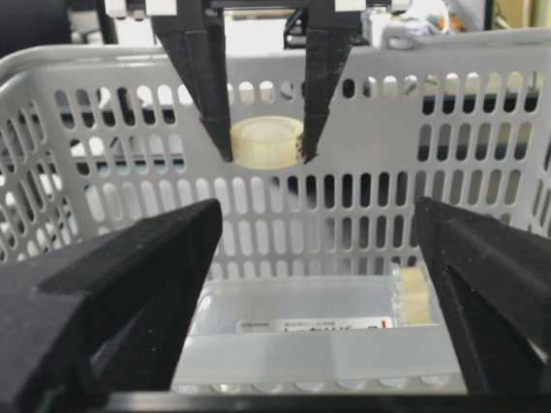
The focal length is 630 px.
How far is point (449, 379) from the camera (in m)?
0.24
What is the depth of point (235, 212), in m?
0.42
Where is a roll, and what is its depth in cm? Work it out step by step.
Pixel: (270, 140)
Endpoints: (231, 143), (302, 143)
Apparent span = 302 - 231 = 71 px
Real span: about 3.2 cm
Distance from the camera = focal length * real span / apparent span = 630 * 3.2 / 71 = 28.4 cm
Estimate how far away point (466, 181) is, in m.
0.42
